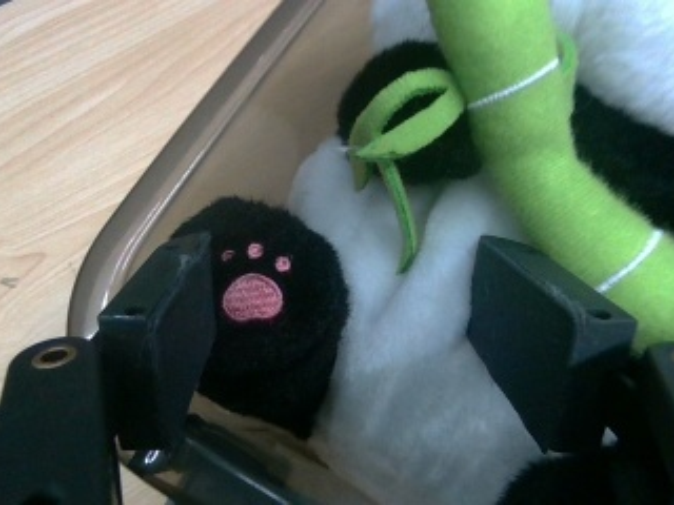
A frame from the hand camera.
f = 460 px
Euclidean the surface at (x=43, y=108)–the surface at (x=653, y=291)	12.3 in
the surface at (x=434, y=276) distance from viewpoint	4.6 in
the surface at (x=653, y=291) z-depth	3.5 in
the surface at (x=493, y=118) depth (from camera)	3.7 in
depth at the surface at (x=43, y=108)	10.5 in
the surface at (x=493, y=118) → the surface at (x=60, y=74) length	11.4 in
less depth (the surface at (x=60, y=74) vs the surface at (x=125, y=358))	the surface at (x=125, y=358)
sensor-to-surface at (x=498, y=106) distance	3.6 in
